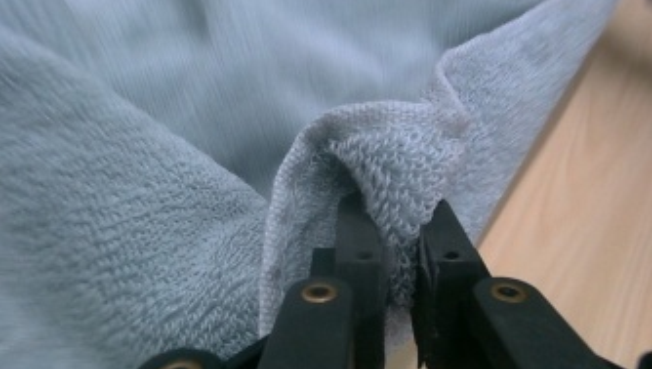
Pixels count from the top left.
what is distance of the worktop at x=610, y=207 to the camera 21.7 cm
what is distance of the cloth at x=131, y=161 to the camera 14.7 cm
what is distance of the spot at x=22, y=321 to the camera 11.1 cm
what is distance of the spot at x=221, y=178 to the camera 15.7 cm
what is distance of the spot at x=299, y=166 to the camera 11.1 cm
